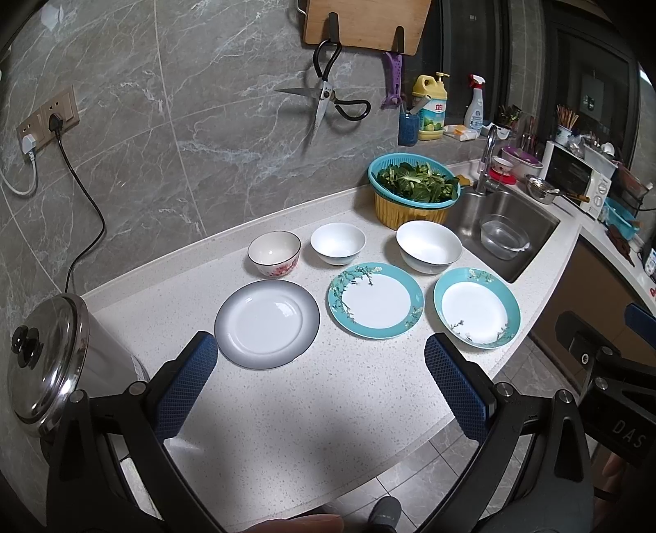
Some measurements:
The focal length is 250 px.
To fit around the teal-rimmed plate near (376, 300), the fingers should spread two hundred twenty-one millimetres.
Looking at the teal-rimmed plate near (376, 300) and the large white bowl near (429, 247), what sits nearer the lens is the teal-rimmed plate.
The nearer to the camera, of the small flowered bowl near (274, 252) and the grey-rimmed plate near (267, 322), is the grey-rimmed plate.
